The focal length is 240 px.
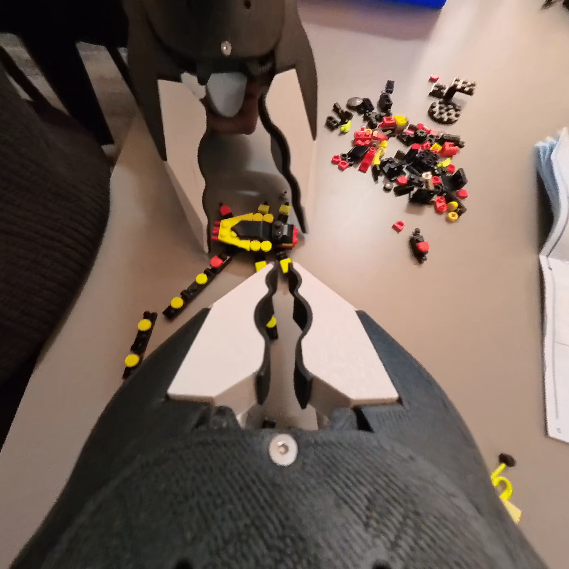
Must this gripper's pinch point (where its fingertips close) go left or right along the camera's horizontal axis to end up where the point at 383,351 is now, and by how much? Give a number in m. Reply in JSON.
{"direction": "right", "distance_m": 0.032}

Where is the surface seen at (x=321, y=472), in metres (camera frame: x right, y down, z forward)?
(0.007, 0.037, 0.047)

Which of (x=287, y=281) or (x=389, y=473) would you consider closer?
(x=389, y=473)

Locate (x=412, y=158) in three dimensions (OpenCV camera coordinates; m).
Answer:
(0.122, -0.119, 0.227)

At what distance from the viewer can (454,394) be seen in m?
0.160

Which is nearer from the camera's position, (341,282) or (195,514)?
(195,514)

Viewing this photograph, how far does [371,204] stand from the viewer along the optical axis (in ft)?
0.700

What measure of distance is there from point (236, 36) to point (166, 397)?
0.585 feet

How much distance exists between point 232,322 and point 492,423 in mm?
184

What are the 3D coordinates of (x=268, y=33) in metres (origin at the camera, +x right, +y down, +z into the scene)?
(-0.009, -0.140, 0.133)

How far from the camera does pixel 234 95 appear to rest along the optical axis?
0.539ft

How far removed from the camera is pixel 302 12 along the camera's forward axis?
1.038 ft

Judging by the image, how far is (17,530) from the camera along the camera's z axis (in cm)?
13.5

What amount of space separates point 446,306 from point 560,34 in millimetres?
416

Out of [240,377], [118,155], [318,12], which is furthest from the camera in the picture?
[318,12]

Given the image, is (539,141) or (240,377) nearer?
(240,377)

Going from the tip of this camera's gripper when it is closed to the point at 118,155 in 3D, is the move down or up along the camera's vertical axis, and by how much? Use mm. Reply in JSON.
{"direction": "up", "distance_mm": 111}

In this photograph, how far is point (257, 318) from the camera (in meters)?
0.091

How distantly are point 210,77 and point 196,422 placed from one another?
0.585ft

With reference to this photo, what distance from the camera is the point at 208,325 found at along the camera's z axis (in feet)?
0.284

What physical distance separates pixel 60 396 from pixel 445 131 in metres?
0.398

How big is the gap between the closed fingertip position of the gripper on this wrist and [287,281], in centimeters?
3.8

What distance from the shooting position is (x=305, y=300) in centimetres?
10.0

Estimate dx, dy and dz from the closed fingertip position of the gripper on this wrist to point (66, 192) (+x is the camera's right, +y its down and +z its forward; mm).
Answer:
(-157, -51, 19)

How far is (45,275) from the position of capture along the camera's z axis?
0.157m

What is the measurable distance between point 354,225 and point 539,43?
36.3cm

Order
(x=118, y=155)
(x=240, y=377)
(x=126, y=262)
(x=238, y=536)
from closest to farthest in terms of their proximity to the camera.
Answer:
(x=238, y=536)
(x=240, y=377)
(x=126, y=262)
(x=118, y=155)
